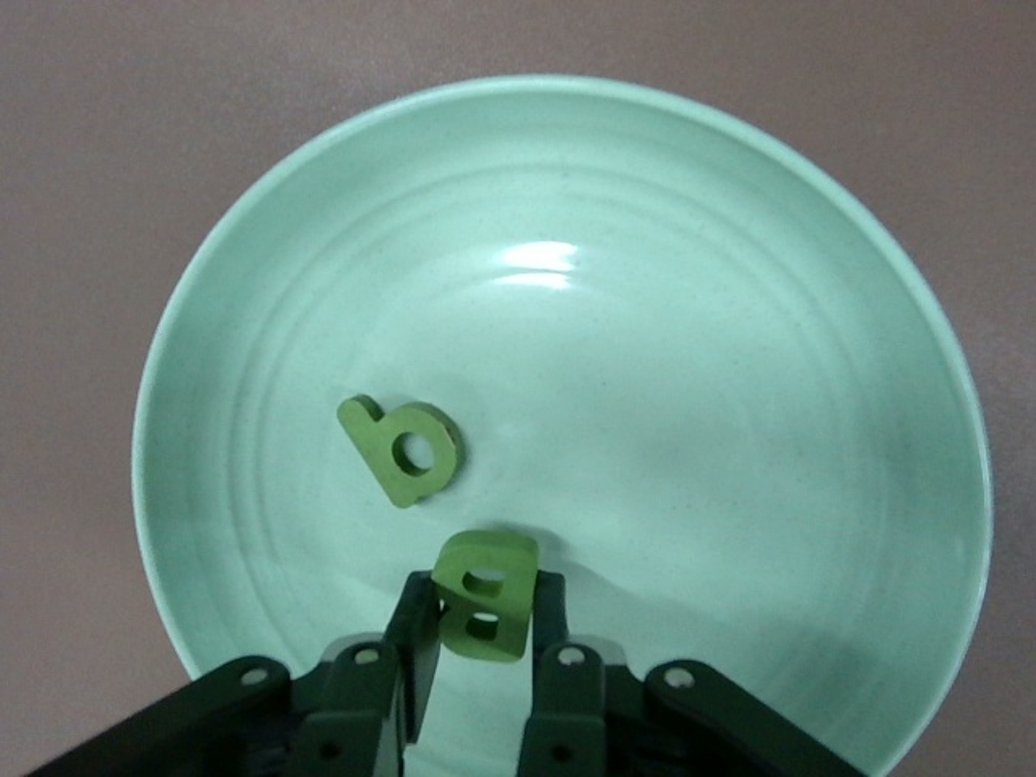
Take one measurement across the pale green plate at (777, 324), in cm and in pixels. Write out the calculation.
Real size ≈ 18.6 cm
Opposite edges: (153, 342), (987, 462)
Size in pixels = sqrt((987 - 153)^2 + (462 - 342)^2) = 843 px
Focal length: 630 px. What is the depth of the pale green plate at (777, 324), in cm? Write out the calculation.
Depth = focal length * real size / size in pixels = 630 * 18.6 / 843 = 13.9 cm
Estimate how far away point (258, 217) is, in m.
0.143
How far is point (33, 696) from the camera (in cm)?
20.9
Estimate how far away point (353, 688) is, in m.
0.107
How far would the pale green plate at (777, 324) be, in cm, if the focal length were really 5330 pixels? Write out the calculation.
Depth = focal length * real size / size in pixels = 5330 * 18.6 / 843 = 117.6 cm
